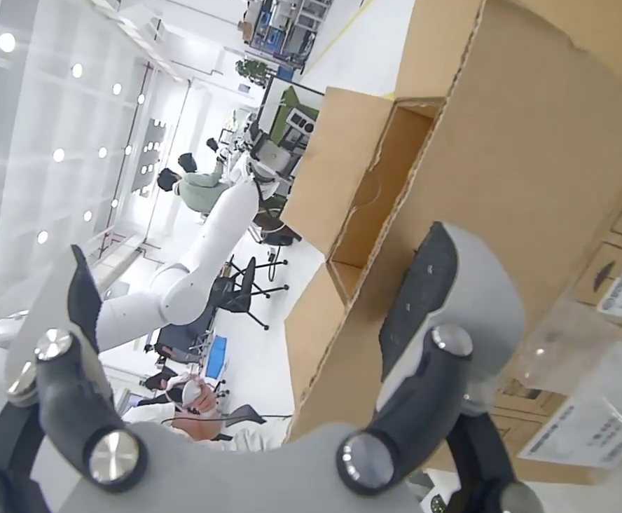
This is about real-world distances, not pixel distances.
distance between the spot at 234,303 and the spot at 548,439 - 3.346 m
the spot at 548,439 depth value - 0.225 m
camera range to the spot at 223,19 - 4.794 m
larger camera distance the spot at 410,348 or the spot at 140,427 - the spot at 410,348
